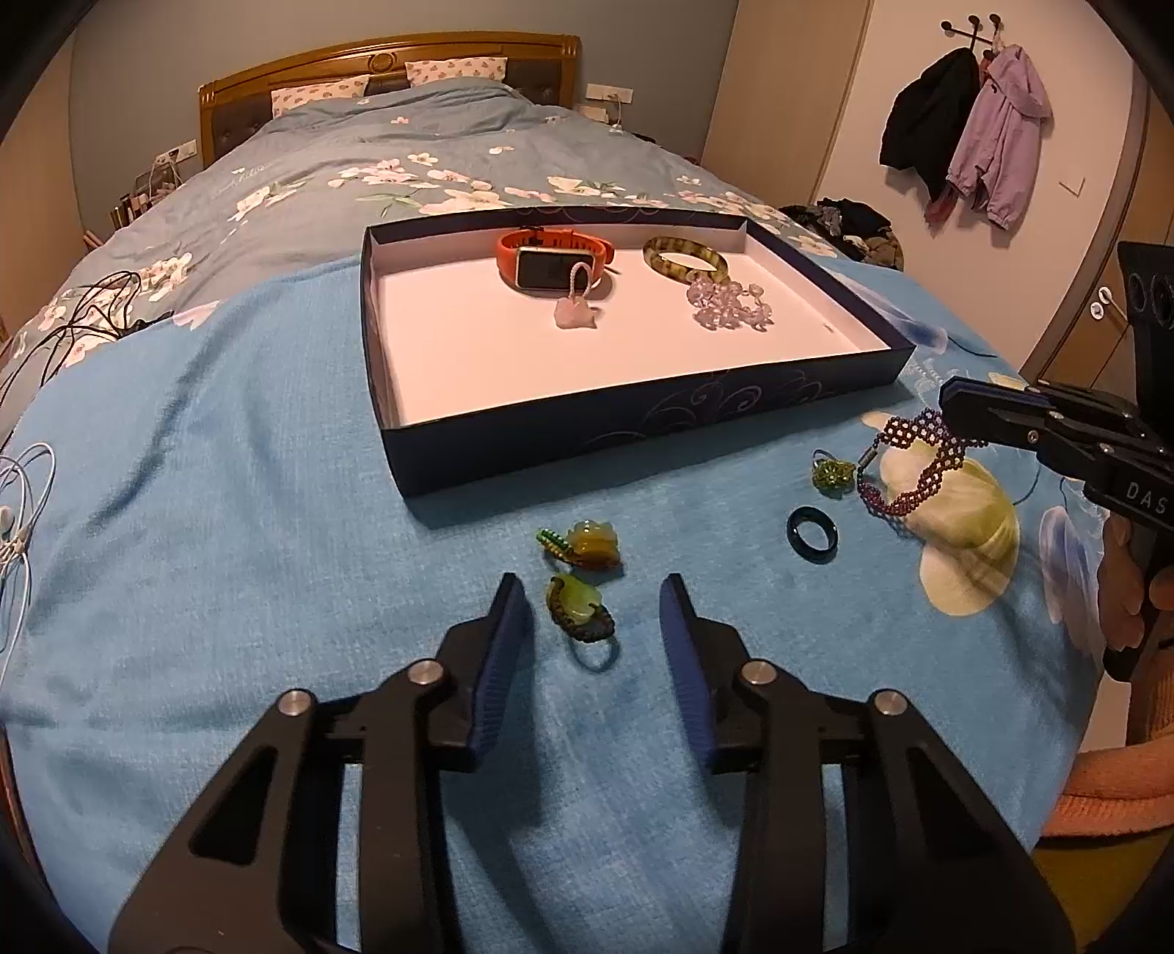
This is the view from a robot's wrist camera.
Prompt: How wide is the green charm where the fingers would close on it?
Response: 1.5 centimetres

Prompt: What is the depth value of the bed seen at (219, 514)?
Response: 12.4 centimetres

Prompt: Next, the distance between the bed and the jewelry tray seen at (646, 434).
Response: 16.8 centimetres

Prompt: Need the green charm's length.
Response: 2.3 centimetres

